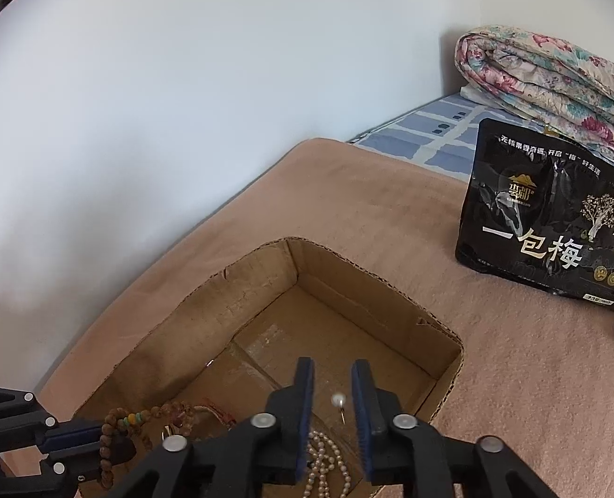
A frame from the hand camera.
Which is farther out, pixel (x=533, y=392) or pixel (x=162, y=95)?
Pixel (x=162, y=95)
How far away does pixel (x=189, y=424) sit from the point where this was shot, in mm?
165 mm
the depth at pixel (x=430, y=156), in mm?
455 mm
